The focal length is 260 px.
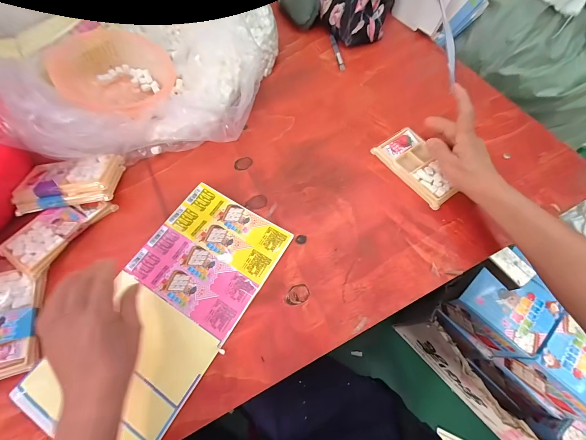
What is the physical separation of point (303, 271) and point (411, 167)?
9.49 inches

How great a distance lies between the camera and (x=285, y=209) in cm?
40.2

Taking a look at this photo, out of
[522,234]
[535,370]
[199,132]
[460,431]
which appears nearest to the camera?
[522,234]

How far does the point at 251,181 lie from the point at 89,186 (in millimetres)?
232

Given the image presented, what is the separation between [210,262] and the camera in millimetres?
362

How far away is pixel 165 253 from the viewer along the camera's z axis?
365 mm

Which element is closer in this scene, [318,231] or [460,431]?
[318,231]

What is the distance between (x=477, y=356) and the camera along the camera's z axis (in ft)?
2.28

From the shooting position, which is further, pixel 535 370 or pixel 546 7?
pixel 535 370

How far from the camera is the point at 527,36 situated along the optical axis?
18.76 inches

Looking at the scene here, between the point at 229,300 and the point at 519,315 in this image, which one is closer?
the point at 229,300

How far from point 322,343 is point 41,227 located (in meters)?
0.41

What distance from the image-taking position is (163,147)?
0.44 m

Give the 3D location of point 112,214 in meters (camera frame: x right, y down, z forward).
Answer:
(-0.272, -0.009, 0.399)

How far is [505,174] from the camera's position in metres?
0.42

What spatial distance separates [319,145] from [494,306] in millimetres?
522

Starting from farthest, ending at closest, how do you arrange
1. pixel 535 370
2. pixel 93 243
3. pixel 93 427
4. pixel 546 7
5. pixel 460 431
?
pixel 460 431 → pixel 535 370 → pixel 546 7 → pixel 93 243 → pixel 93 427

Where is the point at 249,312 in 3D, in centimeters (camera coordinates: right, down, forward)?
(-5.5, 11.8, 33.9)

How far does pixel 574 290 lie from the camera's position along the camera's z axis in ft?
0.88

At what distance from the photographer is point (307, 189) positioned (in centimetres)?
41.6

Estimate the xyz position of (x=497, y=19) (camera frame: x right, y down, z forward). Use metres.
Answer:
(0.376, -0.369, 0.485)

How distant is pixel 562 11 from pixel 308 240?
0.61 m

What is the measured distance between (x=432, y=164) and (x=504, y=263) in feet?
0.60
